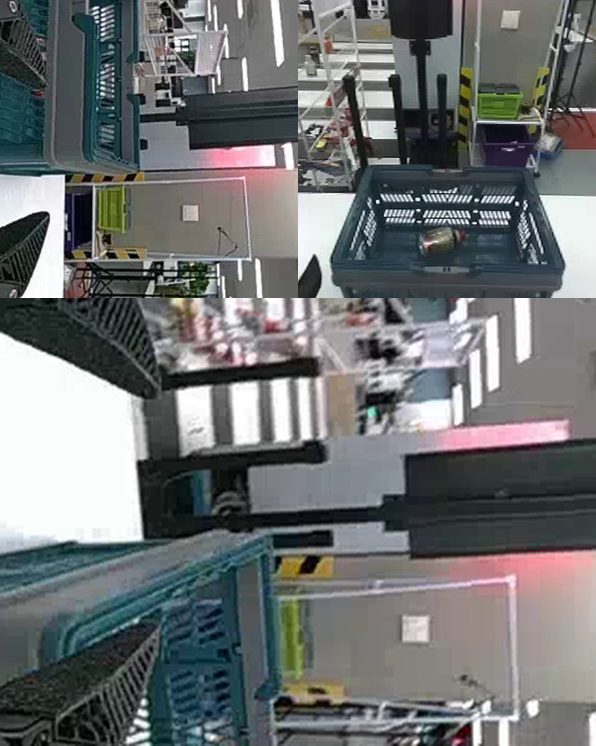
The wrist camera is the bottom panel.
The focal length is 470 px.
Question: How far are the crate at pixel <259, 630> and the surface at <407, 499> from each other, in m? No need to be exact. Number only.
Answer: 1.0

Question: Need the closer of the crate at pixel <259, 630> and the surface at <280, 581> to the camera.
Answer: crate at pixel <259, 630>

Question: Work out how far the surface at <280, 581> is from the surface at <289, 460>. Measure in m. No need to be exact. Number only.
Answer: 0.7

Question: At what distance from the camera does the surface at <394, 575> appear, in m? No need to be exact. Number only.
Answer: 2.2

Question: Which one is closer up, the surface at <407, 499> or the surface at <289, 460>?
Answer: surface at <407, 499>

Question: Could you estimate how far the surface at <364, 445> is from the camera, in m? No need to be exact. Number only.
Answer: 2.2

